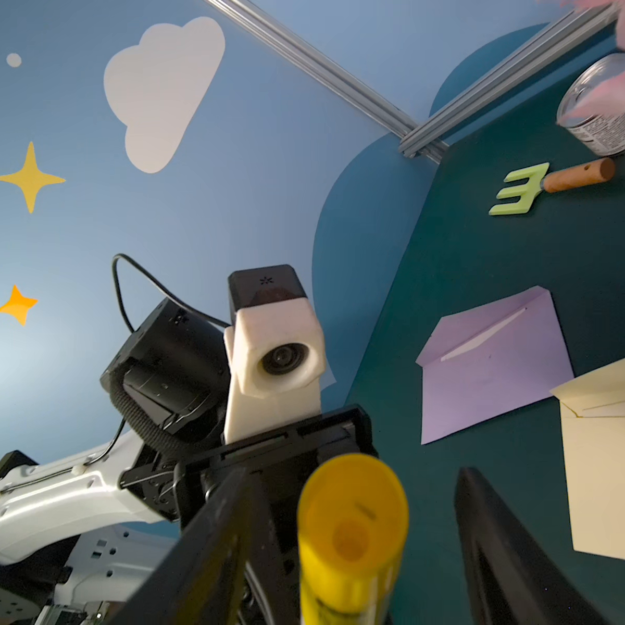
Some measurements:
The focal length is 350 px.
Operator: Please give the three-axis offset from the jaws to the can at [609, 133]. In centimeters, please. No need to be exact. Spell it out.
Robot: Right by twenty-seven centimetres, up by six centimetres, forward by thirty-four centimetres.
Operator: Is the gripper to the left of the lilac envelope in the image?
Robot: Yes.
